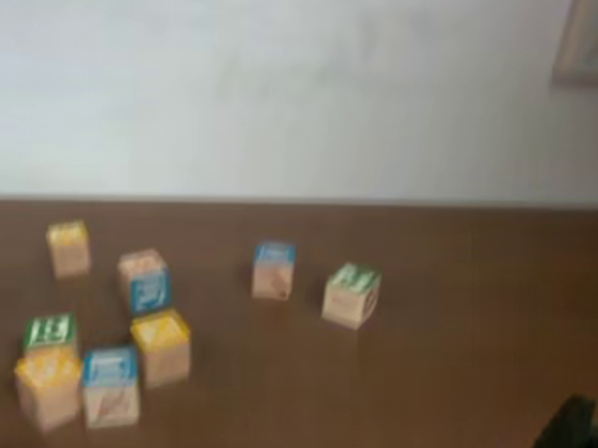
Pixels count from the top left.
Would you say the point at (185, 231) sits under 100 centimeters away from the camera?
yep
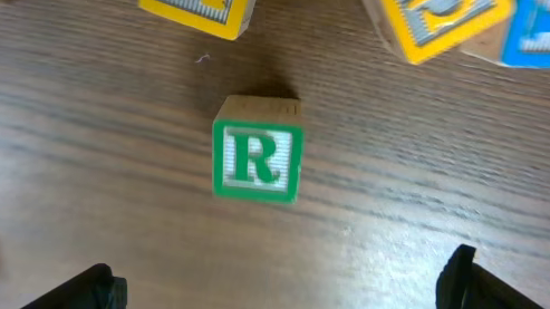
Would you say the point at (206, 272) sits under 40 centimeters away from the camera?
yep
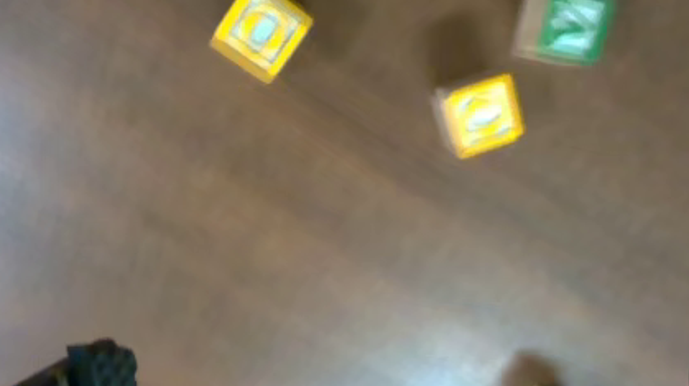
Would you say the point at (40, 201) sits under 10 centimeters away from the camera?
nope
